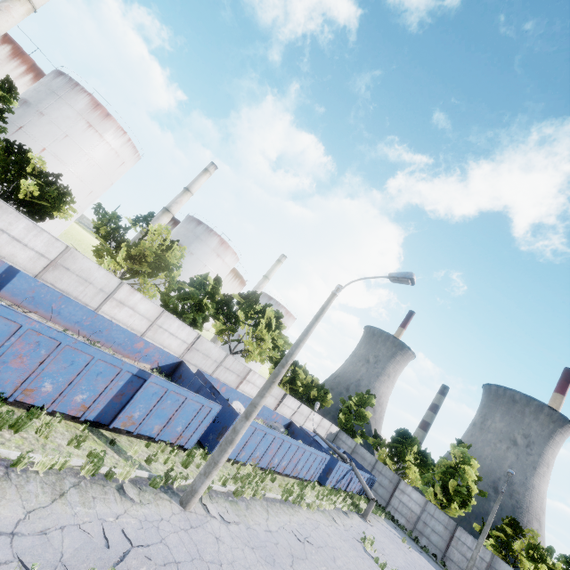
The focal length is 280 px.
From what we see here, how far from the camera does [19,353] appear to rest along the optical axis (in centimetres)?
739

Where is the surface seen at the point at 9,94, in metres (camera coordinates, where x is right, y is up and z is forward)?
(-14.85, 10.24, 15.35)

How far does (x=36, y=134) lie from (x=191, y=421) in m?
39.6

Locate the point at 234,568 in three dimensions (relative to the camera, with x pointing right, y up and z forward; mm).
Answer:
(-1418, -7994, 8031)

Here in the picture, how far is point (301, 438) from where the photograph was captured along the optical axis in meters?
23.0

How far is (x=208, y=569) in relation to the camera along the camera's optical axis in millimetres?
7383

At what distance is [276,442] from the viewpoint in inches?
638

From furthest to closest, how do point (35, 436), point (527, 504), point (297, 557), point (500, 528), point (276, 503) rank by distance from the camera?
point (527, 504), point (500, 528), point (276, 503), point (297, 557), point (35, 436)

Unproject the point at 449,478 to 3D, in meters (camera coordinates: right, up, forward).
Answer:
(17.17, -20.24, 29.78)

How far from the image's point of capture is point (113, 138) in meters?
37.2

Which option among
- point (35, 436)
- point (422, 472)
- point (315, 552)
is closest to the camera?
point (35, 436)

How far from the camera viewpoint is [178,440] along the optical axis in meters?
11.5

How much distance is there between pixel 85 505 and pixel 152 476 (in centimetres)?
266

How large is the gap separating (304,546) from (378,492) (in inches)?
983

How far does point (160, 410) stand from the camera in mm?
10648

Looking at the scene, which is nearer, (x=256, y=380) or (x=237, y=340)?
(x=256, y=380)

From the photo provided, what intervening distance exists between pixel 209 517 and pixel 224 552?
4.07 ft

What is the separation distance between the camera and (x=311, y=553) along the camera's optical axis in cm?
1176

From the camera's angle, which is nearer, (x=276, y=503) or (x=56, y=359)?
(x=56, y=359)

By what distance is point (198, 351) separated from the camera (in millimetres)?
19219

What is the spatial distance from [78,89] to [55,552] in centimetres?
4547

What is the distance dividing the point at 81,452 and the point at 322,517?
14.3 m

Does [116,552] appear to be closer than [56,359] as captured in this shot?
Yes
